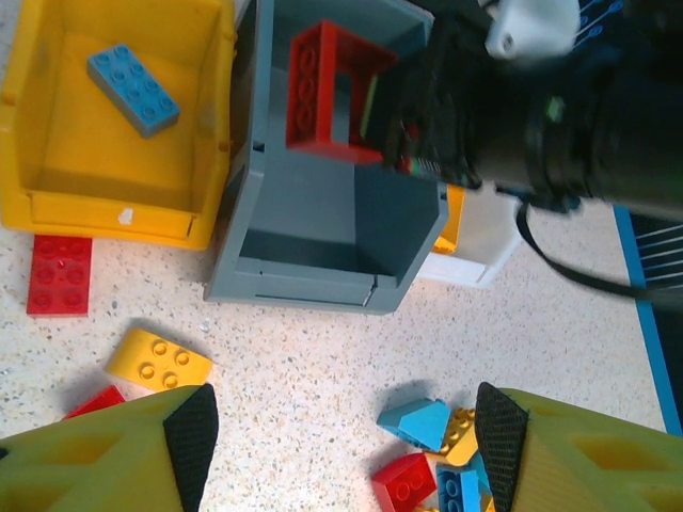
Q1. Give me the longest visible dimension of the flat red brick located at <59, 275>. No need to be exact.
A1. 0.05 m.

Q2. How far apart, point to point, are the yellow bin located at <117, 203> and the yellow brick located at <160, 361>? No need to be exact.
A2. 0.11 m.

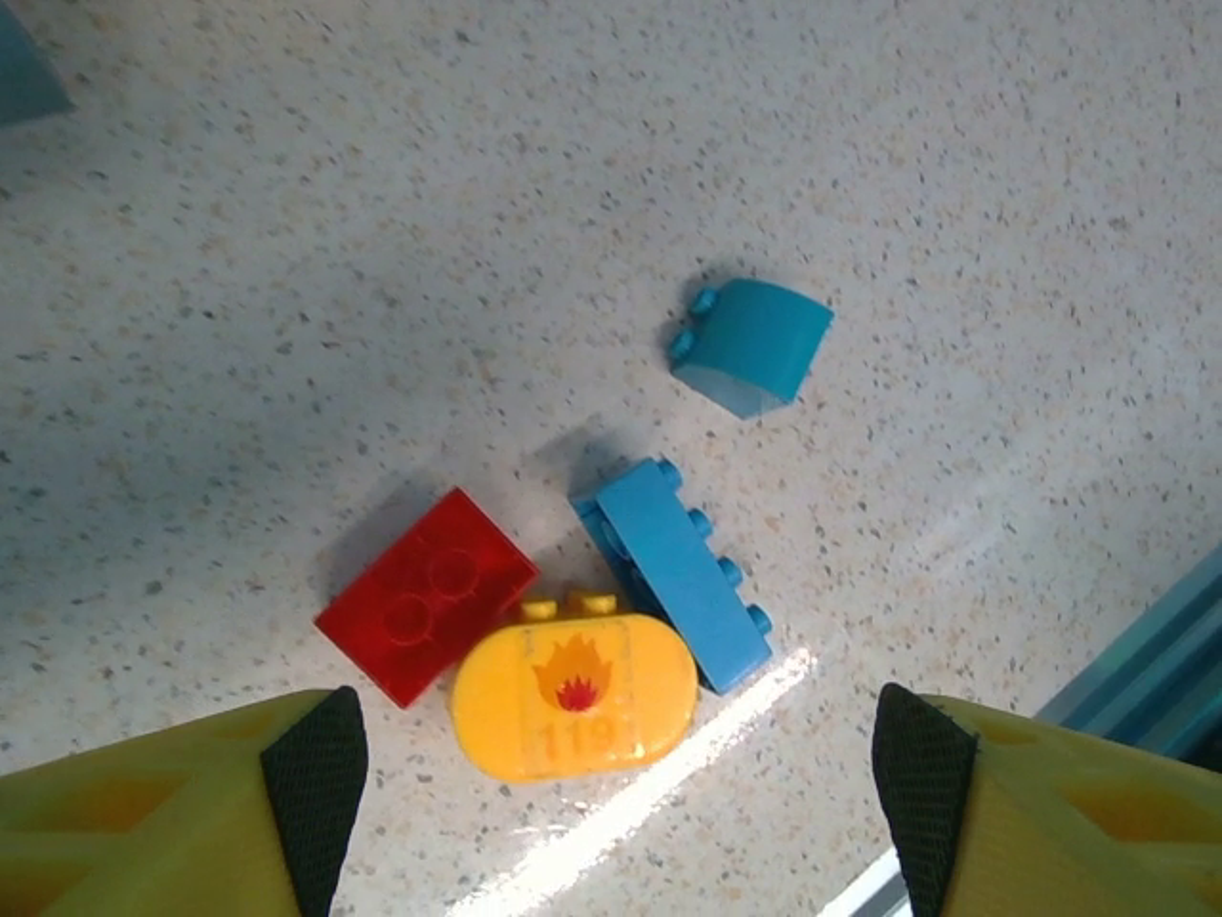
Q3. Give me the longest visible dimension of the red brick located at <426, 597>. No need to be exact.
A3. 0.05 m.

Q4. How far apart, point to point, are the red brick located at <426, 597> and the light blue curved brick located at <755, 344>? No need to be exact.
A4. 0.11 m.

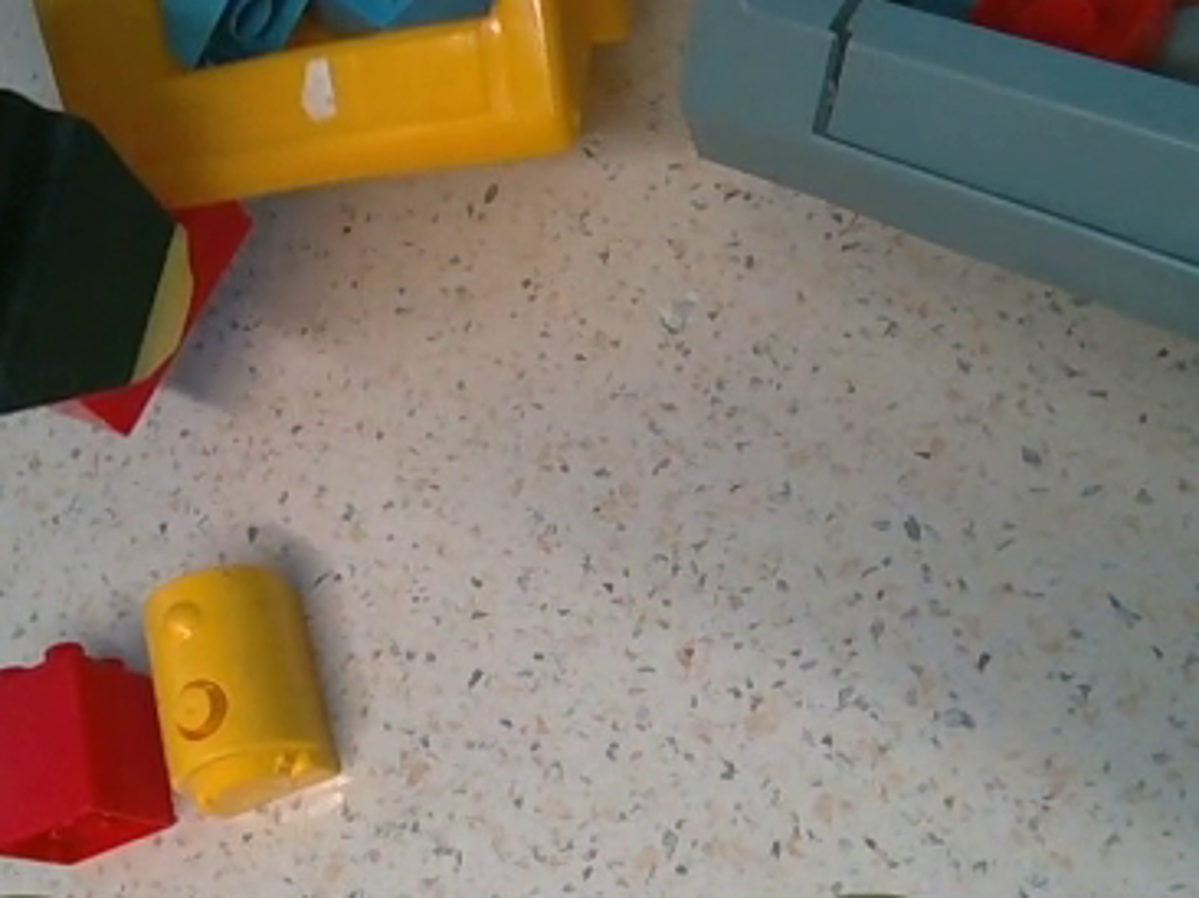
Q5. Give me the longest visible dimension of the yellow rounded brick located at <240, 693>. No need to be exact.
A5. 0.05 m.

Q6. How far apart, point to point, are the yellow rounded brick located at <240, 693> and the loose red brick located at <67, 761>? No need to be exact.
A6. 0.04 m.

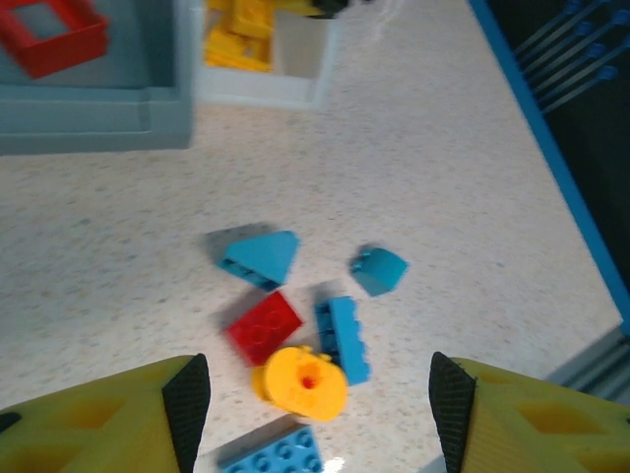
Q7. How far apart, point to point, are the yellow round brick located at <305, 382> and the blue wedge located at <261, 258>? No need to be exact.
A7. 0.09 m.

